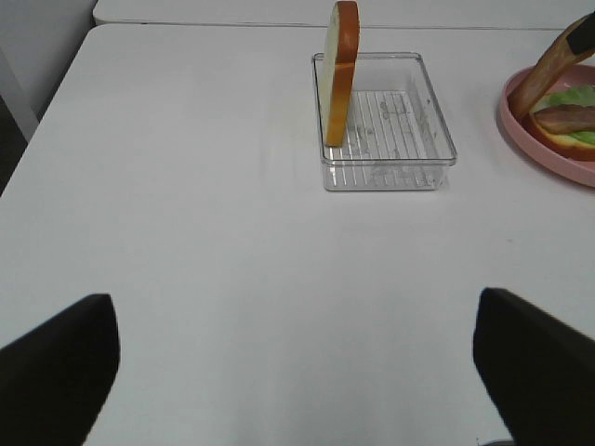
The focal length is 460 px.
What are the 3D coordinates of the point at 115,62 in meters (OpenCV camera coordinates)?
(-0.244, -0.190, 0.627)

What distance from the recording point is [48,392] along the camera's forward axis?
0.089 m

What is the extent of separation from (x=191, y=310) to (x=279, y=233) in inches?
4.31

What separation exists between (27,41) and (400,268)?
528 millimetres

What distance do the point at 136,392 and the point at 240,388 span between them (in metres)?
0.077

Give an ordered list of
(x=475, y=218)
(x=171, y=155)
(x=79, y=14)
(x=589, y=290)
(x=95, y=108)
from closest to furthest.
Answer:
1. (x=589, y=290)
2. (x=475, y=218)
3. (x=171, y=155)
4. (x=95, y=108)
5. (x=79, y=14)

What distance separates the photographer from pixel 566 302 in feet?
1.309

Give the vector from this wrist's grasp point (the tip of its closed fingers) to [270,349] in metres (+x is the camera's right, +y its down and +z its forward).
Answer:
(-0.020, 0.086, 0.246)

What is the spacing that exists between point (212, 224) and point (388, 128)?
243mm

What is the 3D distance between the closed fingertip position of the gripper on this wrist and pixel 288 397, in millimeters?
249

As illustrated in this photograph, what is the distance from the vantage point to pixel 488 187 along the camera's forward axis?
1.600 ft

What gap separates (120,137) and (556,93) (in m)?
0.513

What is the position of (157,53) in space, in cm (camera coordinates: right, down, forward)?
(-19.2, -20.8, 64.3)

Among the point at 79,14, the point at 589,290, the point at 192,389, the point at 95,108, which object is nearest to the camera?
the point at 192,389

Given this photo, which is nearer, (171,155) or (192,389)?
(192,389)

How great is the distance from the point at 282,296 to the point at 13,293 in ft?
0.754

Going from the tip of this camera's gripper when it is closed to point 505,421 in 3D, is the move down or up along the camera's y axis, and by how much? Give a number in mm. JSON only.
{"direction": "down", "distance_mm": 19}

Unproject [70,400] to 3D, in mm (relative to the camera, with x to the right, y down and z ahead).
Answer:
(-47, 42, 97)

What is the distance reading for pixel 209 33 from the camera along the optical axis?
680 mm

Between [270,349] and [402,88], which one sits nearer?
[270,349]

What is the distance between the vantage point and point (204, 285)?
15.90 inches

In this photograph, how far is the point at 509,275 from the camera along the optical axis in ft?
1.364

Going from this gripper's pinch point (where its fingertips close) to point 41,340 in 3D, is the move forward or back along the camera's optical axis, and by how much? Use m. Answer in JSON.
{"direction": "back", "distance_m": 0.030}

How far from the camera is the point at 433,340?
37.5 centimetres

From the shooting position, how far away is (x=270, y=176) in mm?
493

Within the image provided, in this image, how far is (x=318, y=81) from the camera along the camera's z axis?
0.563 meters

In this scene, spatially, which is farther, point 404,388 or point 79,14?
point 79,14
